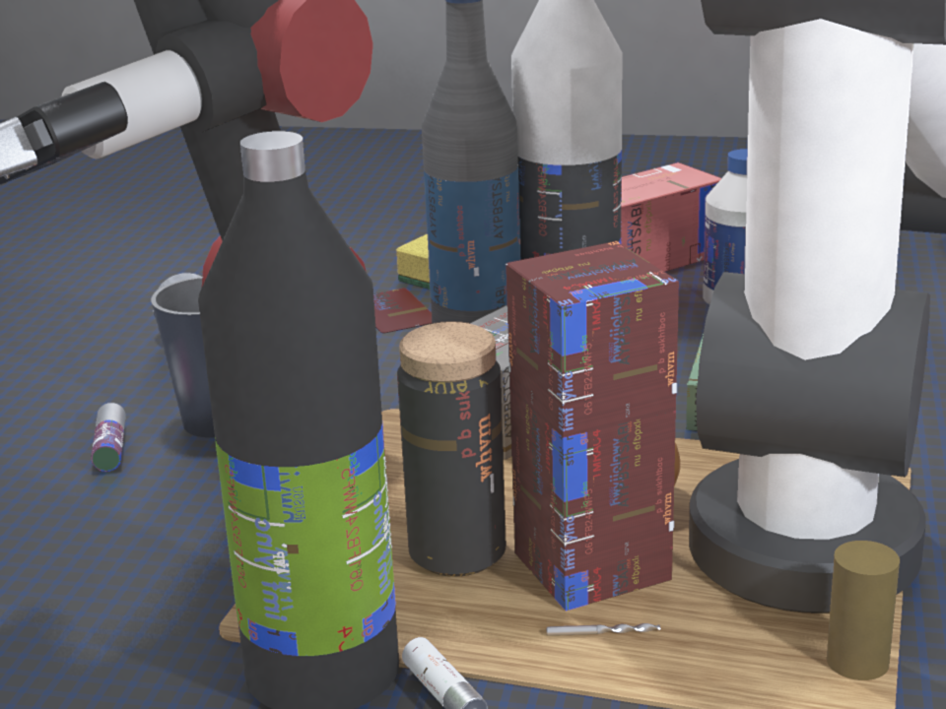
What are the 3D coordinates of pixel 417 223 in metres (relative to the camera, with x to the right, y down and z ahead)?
(-0.057, -0.134, 1.532)

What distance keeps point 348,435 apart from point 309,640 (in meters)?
0.120

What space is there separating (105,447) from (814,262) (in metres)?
0.530

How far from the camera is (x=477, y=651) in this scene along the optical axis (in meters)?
0.865

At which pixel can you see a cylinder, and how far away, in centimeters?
(862, 610), 80.9 centimeters

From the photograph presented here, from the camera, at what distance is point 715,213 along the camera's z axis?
1275 millimetres

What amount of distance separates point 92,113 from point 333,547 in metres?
0.258

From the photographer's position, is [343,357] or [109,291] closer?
[343,357]

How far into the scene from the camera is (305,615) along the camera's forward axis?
2.590 ft

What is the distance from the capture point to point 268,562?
2.557ft

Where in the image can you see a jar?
[452, 448]

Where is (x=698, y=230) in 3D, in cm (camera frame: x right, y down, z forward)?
(20.9, -11.5, 139.2)

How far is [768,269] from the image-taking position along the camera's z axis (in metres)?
0.834

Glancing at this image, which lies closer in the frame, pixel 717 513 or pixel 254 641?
pixel 254 641

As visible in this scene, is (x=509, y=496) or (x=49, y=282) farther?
(x=49, y=282)

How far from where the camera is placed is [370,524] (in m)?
0.788

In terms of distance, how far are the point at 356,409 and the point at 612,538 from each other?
0.693 ft

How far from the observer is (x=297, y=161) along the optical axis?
722mm

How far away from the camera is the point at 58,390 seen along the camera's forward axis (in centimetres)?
120.6
